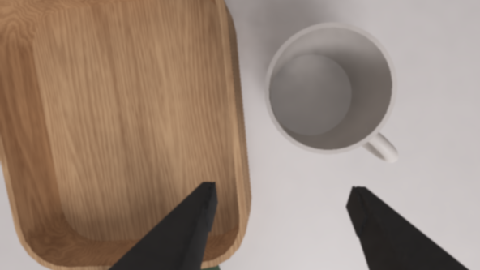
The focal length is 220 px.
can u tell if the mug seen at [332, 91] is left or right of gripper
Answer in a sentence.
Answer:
With respect to the fingers, the mug seen at [332, 91] is located on the right.
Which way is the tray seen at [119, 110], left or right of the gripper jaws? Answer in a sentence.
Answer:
The tray seen at [119, 110] is positioned to the gripper's left.
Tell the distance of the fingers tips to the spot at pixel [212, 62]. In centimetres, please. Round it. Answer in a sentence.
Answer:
The spot at pixel [212, 62] is located 16 centimetres from the end effector's fingertips.
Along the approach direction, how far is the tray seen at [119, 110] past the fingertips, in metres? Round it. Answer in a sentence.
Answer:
For the fingertips to be even with the tray seen at [119, 110], the arm must advance 0.12 metres.
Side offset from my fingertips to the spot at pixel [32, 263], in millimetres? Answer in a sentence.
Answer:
Taken left-right from the claw, the spot at pixel [32, 263] is located 282 millimetres to the left.
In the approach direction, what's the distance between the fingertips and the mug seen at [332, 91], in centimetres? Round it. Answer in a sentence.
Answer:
Measured along the approach axis, the fingertips are short of the mug seen at [332, 91] by 13 centimetres.
